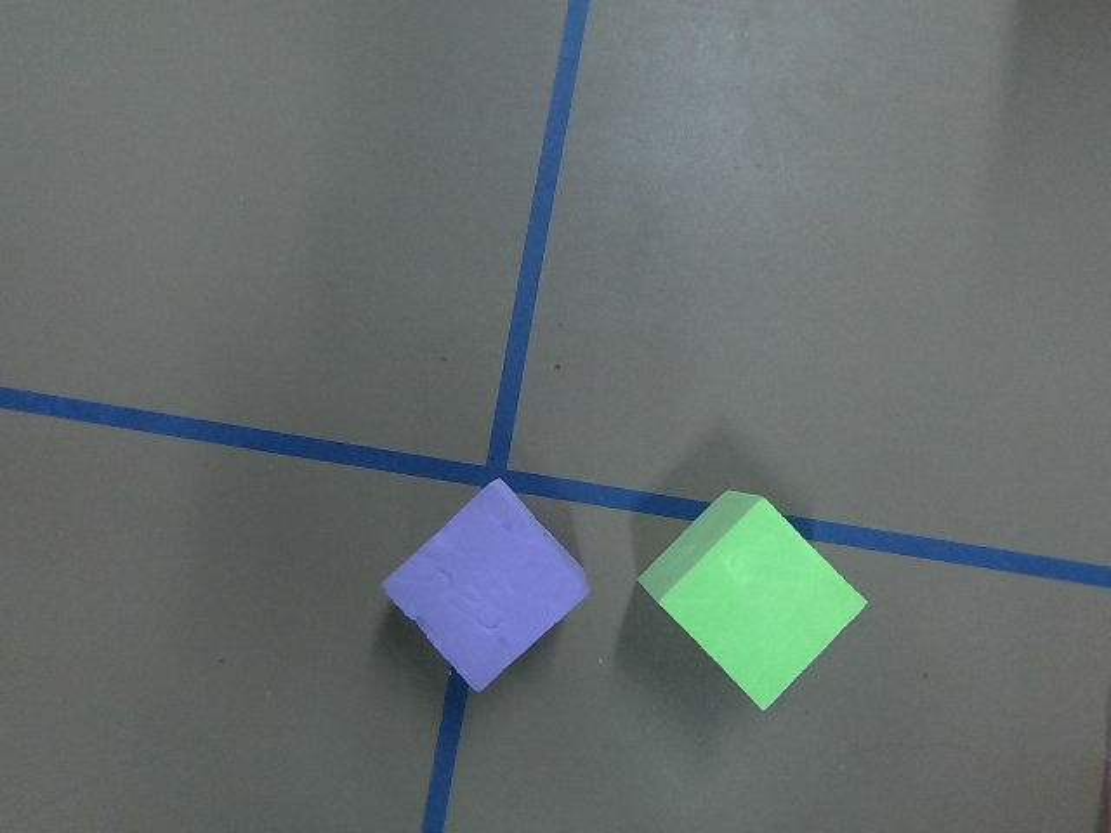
1. If the image's left-right axis were reversed, which side of the purple cube seen at [492, 580] would the green cube seen at [738, 580] be on: right or left?
Options: right | left
left
2. Suppose the purple cube seen at [492, 580] gets towed away from the green cube seen at [738, 580]. Which side of the purple cube seen at [492, 580] is at the back, left or right?
Options: right | left
right
